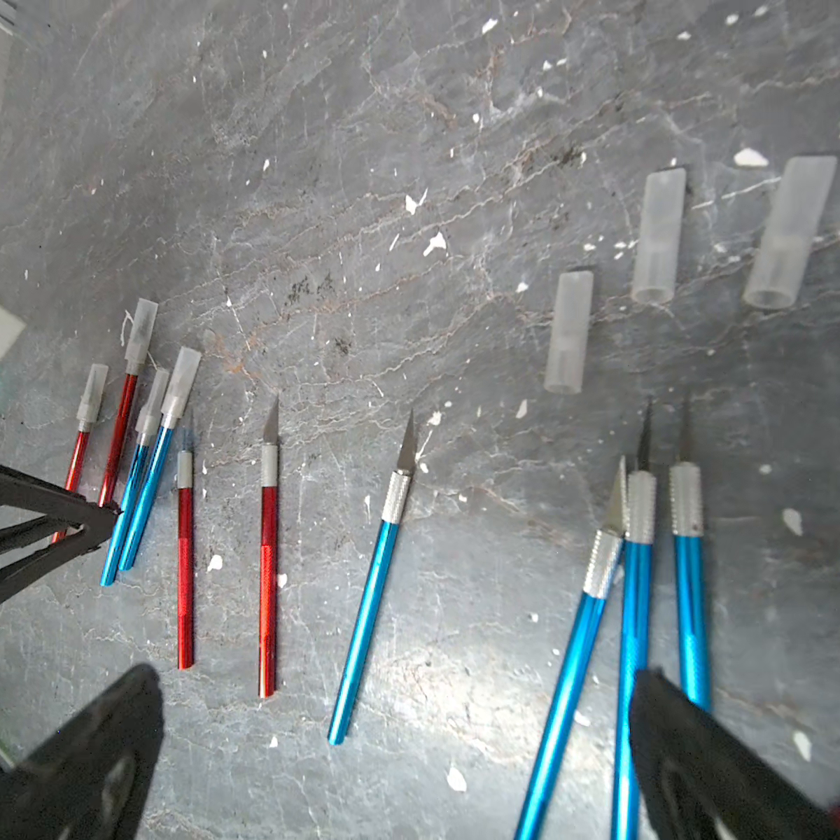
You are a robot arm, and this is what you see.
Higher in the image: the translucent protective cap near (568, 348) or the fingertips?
The translucent protective cap near (568, 348).
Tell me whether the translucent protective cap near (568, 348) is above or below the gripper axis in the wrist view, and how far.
1.4 in up.
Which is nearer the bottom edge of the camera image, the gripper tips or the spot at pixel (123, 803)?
The spot at pixel (123, 803).
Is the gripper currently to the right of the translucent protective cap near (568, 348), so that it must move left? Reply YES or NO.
NO.
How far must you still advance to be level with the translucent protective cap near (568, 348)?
3.7 in.
